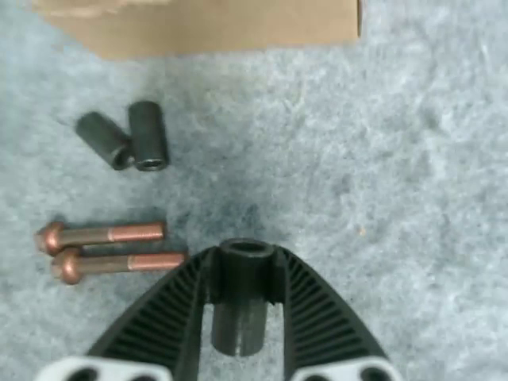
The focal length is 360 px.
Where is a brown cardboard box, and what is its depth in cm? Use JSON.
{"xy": [115, 28], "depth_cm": 18.0}
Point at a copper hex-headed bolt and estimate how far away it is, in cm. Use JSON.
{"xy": [53, 237], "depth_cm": 19.6}
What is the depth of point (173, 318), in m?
0.086
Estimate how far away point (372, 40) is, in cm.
17.3
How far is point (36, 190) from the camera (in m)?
0.217
